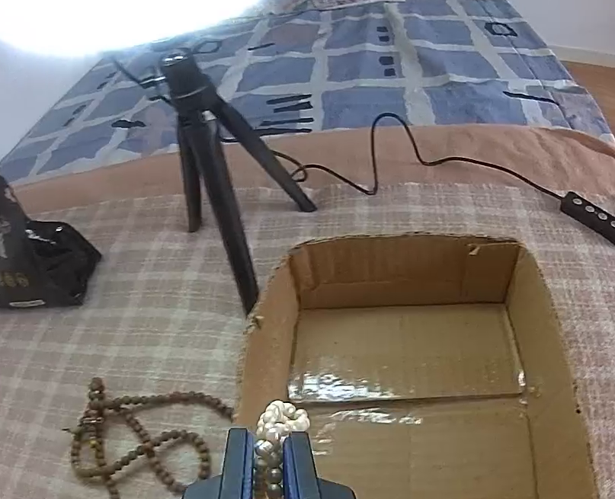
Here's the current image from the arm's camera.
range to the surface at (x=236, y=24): 994 millimetres
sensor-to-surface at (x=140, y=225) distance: 467 millimetres
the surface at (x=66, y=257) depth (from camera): 389 millimetres
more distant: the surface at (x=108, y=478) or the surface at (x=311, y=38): The surface at (x=311, y=38)
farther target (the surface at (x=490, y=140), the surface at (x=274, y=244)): The surface at (x=490, y=140)
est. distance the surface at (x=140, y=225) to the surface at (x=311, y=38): 565 millimetres
